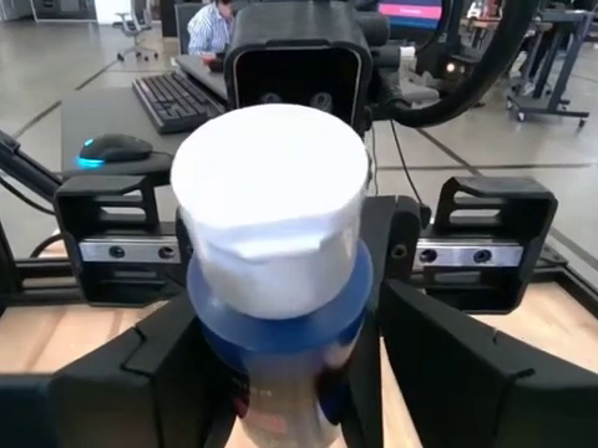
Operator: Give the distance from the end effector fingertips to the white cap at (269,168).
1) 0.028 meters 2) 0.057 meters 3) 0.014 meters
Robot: 2
